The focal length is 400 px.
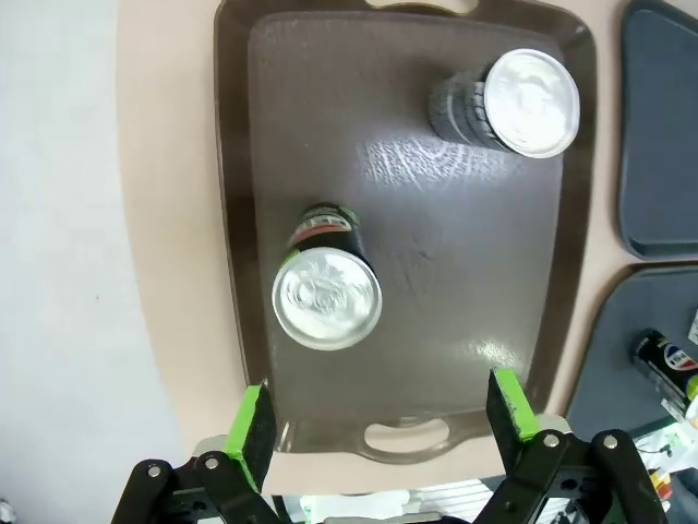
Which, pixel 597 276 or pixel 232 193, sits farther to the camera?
pixel 597 276

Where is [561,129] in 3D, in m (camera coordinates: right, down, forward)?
(0.102, -0.066, 0.163)

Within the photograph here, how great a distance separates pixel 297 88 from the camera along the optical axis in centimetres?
25.8

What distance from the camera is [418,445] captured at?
365 mm

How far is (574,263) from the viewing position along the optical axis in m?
0.30

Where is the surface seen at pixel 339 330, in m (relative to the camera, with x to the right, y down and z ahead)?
(-0.004, 0.031, 0.192)

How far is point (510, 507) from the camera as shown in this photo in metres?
0.07

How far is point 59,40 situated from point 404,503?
2.571ft

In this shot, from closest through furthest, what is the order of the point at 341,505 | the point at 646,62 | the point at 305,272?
the point at 305,272
the point at 646,62
the point at 341,505

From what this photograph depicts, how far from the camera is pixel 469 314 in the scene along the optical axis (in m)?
0.33

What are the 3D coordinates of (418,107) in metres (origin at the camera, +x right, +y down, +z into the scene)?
(0.050, -0.115, 0.267)

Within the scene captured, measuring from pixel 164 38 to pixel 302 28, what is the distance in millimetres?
105

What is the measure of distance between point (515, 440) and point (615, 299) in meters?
0.33

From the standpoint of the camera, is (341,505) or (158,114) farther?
(341,505)

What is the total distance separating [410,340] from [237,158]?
0.20 meters

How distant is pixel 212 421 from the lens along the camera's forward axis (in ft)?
1.18

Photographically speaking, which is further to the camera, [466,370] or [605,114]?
[466,370]

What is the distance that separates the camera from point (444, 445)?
35.4 cm

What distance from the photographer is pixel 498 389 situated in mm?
117

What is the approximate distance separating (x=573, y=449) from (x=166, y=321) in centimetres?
31.8

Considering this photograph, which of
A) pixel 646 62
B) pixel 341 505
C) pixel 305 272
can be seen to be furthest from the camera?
pixel 341 505

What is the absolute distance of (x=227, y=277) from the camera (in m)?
0.31

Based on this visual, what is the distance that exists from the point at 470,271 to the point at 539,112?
173mm
